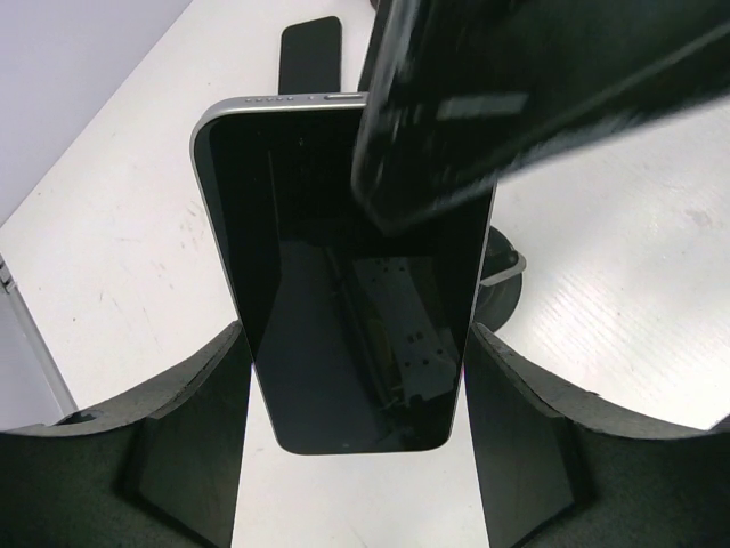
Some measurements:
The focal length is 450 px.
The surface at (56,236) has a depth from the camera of 58 cm.
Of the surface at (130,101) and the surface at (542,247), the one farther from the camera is the surface at (130,101).
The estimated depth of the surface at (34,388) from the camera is 59 cm.
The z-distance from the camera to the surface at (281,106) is 9 cm.
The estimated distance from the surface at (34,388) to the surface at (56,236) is 21 cm.
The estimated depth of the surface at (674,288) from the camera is 35 cm.
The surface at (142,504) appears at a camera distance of 7 cm.
